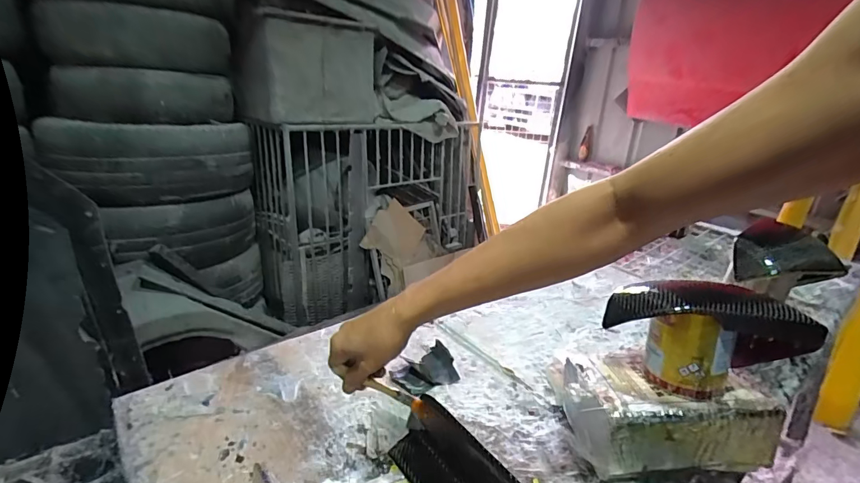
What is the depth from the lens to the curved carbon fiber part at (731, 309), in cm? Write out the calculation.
Edge pixels: (617, 291), (815, 351)
Physical size parallel to the image plane ~ 29.5 cm
Size in pixels = sqrt((815 - 617)**2 + (351 - 291)**2) = 207 px
Focal length ~ 420 px
Depth = focal length * physical size / size in pixels = 420 * 29.5 / 207 = 59.9 cm
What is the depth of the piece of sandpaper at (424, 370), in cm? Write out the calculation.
Edge pixels: (395, 384), (452, 355)
Physical size parallel to the image plane ~ 11.5 cm
Size in pixels = sqrt((452 - 395)**2 + (384 - 355)**2) = 64 px
Depth = focal length * physical size / size in pixels = 420 * 11.5 / 64 = 75.5 cm
